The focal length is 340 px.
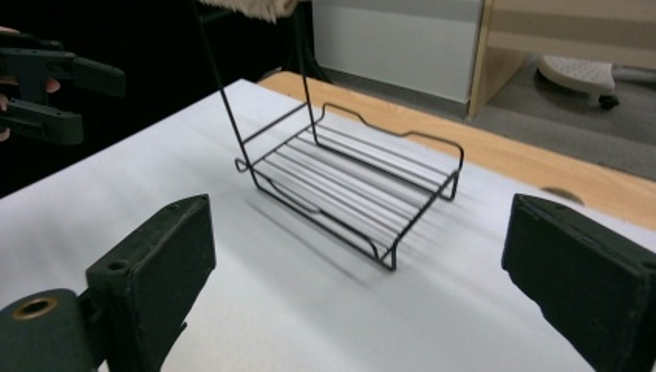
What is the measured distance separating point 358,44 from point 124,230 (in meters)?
1.537

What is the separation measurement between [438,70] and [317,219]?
4.345 feet

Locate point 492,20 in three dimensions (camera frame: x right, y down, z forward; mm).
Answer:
(616, -612, 1243)

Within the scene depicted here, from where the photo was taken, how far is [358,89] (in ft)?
5.833

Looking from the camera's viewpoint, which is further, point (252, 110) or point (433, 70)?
point (433, 70)

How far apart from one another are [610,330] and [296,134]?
43.4 cm

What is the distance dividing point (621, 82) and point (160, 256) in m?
2.062

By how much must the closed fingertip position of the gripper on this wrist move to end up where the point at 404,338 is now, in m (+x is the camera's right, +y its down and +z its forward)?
(0.049, 0.109, 0.140)

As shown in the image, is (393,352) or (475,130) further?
(475,130)

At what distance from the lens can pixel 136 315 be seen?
6.1 cm

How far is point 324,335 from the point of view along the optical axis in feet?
0.862

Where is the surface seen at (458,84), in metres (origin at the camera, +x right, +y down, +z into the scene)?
(0.561, -0.431, 1.431)

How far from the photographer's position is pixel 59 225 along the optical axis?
15.93 inches

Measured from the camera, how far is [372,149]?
432 millimetres

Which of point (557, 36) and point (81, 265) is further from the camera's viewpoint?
point (557, 36)

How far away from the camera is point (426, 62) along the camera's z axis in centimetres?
147.5

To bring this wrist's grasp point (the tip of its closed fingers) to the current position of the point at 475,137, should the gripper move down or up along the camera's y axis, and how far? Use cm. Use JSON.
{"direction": "up", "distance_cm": 7.2}

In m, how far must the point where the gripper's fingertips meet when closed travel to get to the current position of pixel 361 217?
0.239

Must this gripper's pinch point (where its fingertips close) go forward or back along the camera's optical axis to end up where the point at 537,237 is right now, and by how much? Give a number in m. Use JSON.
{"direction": "back", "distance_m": 0.030}

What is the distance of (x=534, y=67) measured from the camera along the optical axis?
5.753 ft

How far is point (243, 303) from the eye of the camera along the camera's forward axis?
0.964 ft

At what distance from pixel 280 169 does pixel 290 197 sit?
57mm

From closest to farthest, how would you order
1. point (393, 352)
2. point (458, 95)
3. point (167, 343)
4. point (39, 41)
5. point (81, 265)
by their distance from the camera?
point (167, 343), point (393, 352), point (39, 41), point (81, 265), point (458, 95)

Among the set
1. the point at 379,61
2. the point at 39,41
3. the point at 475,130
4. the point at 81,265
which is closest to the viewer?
the point at 39,41

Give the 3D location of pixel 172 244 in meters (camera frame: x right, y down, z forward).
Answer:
(-0.034, 0.013, 0.073)

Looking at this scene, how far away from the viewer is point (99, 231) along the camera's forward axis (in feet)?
1.271

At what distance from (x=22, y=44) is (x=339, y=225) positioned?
1.034 ft
